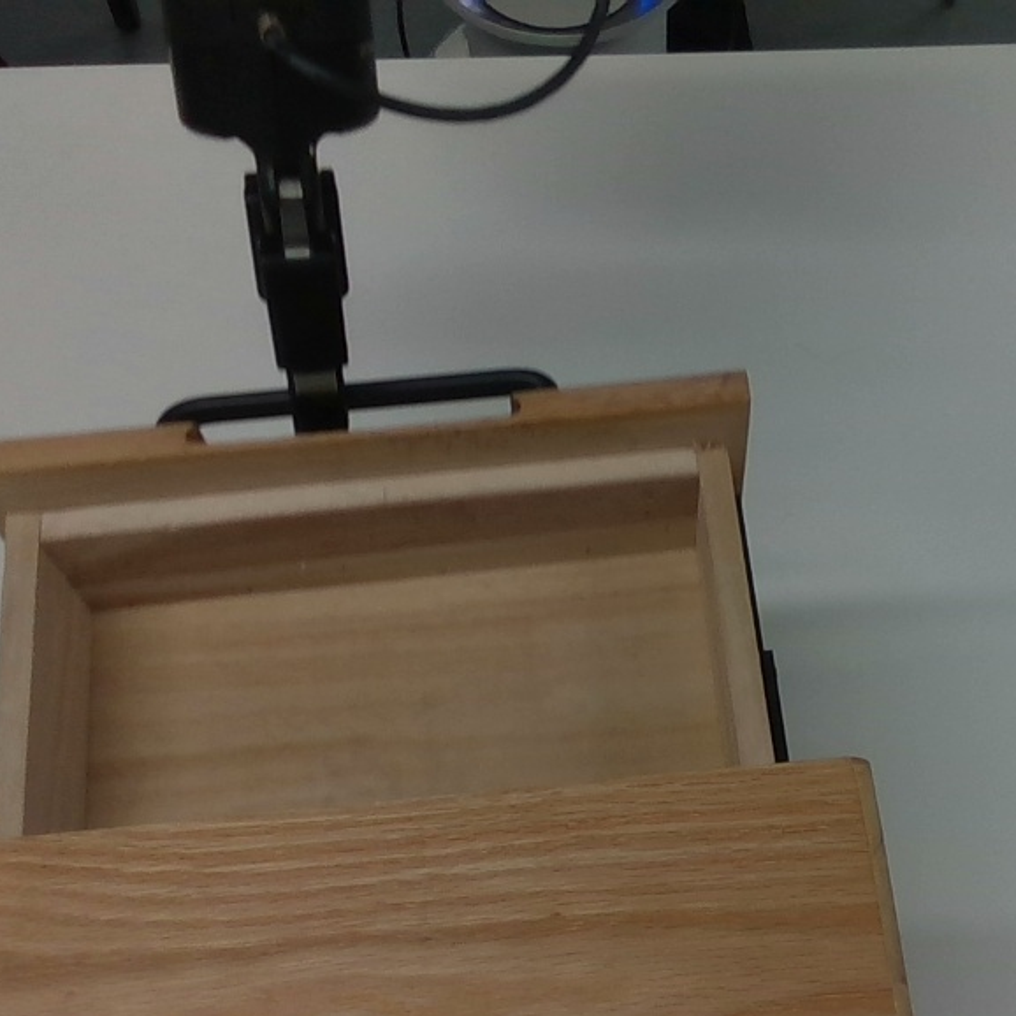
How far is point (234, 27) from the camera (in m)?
0.547
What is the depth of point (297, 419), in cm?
64.0
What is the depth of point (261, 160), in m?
0.571
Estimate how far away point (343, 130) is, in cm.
57.7
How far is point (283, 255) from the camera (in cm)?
56.0
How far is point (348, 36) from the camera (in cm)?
56.7
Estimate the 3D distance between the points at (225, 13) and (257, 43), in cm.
1.4
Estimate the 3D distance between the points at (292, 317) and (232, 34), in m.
0.099
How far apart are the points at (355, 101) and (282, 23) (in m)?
0.038
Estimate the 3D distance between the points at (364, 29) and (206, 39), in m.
0.058
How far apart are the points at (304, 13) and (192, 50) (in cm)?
4.4
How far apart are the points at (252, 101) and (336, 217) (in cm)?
5.5
